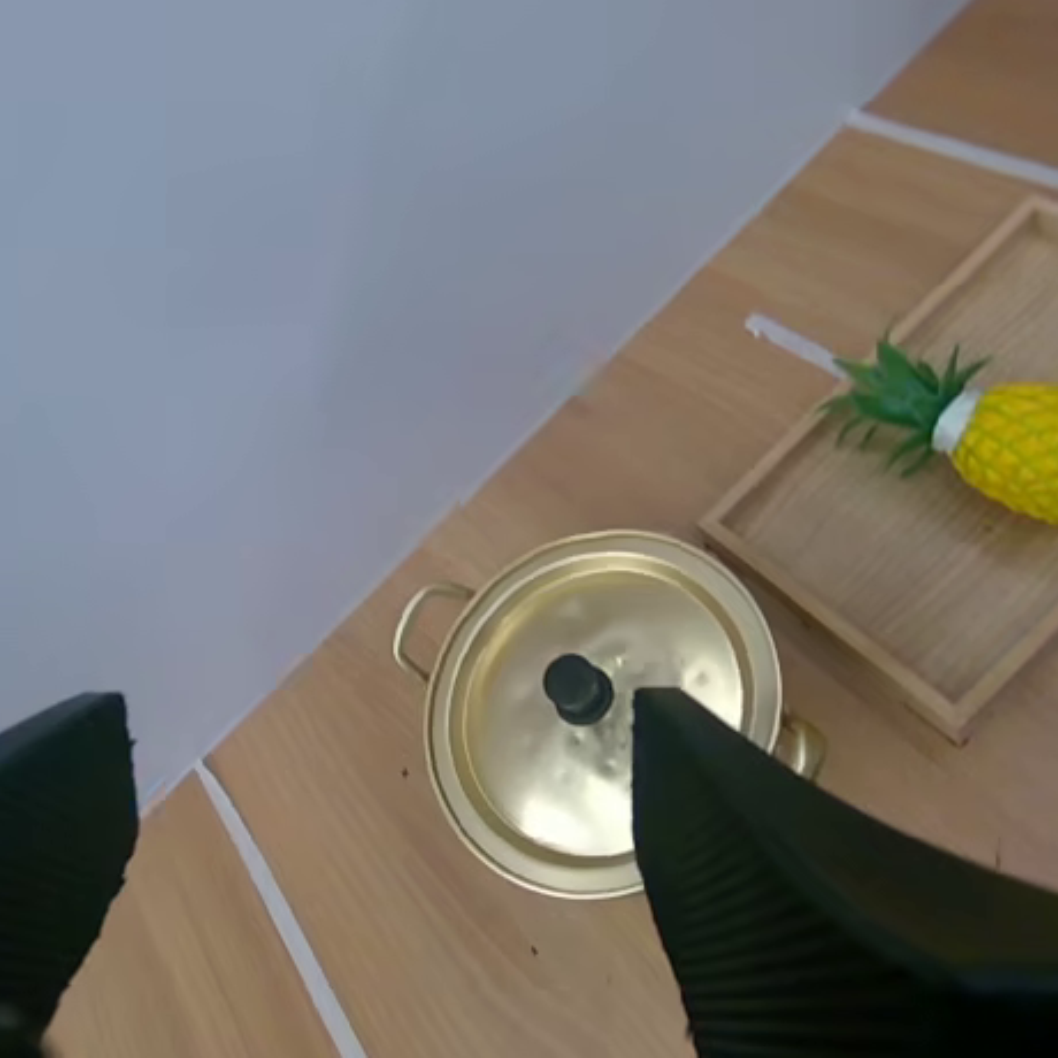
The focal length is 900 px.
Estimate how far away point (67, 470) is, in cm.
41.6
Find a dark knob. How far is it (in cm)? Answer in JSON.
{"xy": [576, 684], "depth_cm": 38.0}
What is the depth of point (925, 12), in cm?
58.6
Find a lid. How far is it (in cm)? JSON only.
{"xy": [606, 615], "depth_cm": 42.1}
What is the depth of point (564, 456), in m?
0.57
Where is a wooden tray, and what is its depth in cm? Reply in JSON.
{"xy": [937, 585], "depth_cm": 42.0}
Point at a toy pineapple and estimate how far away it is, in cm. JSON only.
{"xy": [1040, 447], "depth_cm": 37.6}
